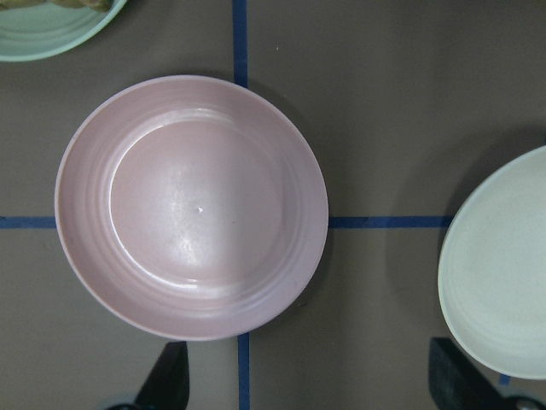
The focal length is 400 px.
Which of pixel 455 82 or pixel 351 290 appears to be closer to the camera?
pixel 455 82

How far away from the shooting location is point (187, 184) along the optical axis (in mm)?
318

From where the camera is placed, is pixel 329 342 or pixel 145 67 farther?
pixel 329 342

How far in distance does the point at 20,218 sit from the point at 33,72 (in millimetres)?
119

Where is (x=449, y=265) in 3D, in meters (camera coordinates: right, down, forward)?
(0.139, 0.050, 0.328)

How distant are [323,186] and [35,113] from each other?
0.740 feet

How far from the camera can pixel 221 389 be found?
1.255ft

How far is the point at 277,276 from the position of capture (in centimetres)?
33.4

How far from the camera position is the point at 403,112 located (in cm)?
30.5

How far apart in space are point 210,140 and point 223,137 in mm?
10

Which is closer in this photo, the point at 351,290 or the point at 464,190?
the point at 464,190

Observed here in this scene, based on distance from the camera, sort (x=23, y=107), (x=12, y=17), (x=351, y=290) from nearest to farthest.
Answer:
(x=12, y=17)
(x=23, y=107)
(x=351, y=290)

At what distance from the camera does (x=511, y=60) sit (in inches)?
11.53

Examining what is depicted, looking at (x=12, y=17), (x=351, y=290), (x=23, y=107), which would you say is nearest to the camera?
(x=12, y=17)

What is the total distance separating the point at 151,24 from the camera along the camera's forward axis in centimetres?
28.3

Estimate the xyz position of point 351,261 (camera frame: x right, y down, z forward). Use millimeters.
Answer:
(61, 50, 343)

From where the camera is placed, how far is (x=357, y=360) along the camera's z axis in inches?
14.73

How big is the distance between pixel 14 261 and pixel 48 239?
3.8 centimetres

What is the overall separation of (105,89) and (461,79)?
0.870 ft

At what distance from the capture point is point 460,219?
11.99 inches

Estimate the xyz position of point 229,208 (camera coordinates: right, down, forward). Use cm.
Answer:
(-4.2, 0.4, 32.6)

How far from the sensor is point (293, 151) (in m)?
0.311

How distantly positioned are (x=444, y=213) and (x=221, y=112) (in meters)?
0.199
